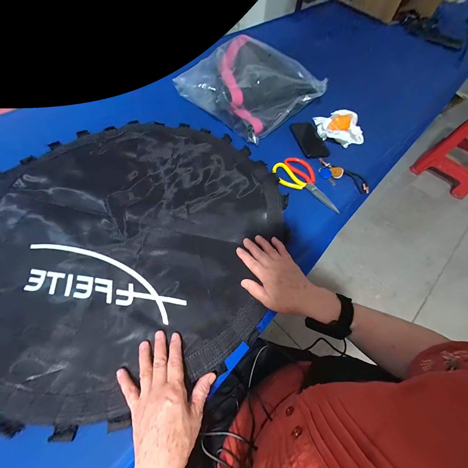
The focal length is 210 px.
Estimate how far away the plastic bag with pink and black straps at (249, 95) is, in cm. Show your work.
Edge pixels: (173, 79), (327, 83)
Physical size ≈ 53.4 cm
Size in the image = √((327 − 173)² + (83 − 79)²) = 154 px
Distance = focal length × physical size ÷ size in the image = 210 × 53.4 ÷ 154 = 72.8 cm
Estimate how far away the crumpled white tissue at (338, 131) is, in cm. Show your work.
Edge pixels: (316, 130), (358, 118)
Physical size ≈ 13.7 cm
Size in the image = √((358 − 316)² + (130 − 118)²) = 44 px
Distance = focal length × physical size ÷ size in the image = 210 × 13.7 ÷ 44 = 65.4 cm
